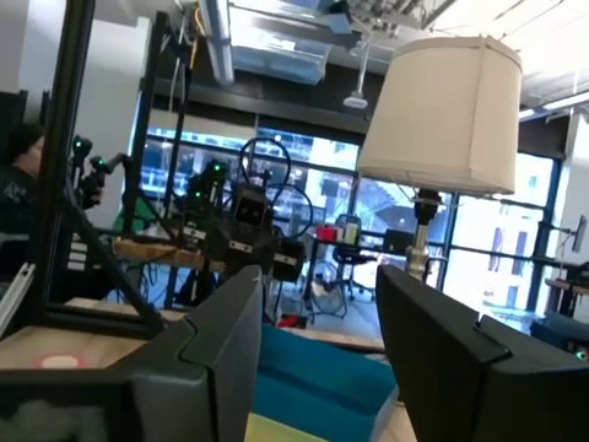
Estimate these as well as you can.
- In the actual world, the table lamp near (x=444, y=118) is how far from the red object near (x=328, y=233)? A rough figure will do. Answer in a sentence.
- A straight line from the table lamp near (x=444, y=118) to the red object near (x=328, y=233) would be 388cm long.
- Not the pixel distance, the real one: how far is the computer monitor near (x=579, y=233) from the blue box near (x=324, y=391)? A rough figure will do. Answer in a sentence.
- Measured in 3D, the distance from the computer monitor near (x=579, y=233) to the blue box near (x=324, y=391) is 438cm.
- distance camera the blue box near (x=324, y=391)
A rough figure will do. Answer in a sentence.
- The blue box near (x=324, y=391) is at a depth of 64cm.
